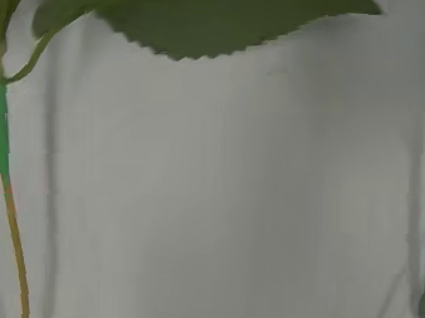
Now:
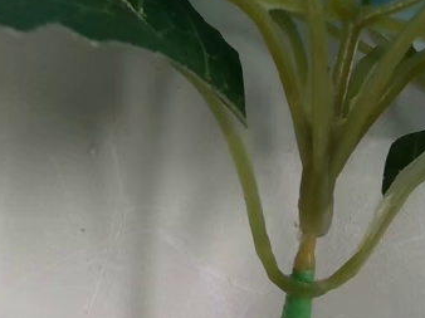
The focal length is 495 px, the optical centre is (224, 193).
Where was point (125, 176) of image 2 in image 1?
out of view
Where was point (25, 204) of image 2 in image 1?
out of view
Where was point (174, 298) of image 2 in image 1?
out of view
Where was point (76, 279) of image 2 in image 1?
out of view
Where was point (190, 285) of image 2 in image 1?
out of view
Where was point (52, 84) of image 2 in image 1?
out of view
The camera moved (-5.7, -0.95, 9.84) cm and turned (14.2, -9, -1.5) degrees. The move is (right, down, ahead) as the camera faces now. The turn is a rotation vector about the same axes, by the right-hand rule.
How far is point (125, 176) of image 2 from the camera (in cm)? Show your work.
Same point in image 1: out of view, so can't triangulate
Depth by eye ≈ 9.9 cm
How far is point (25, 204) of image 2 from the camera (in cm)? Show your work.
Same point in image 1: out of view, so can't triangulate
Depth by eye ≈ 9.8 cm
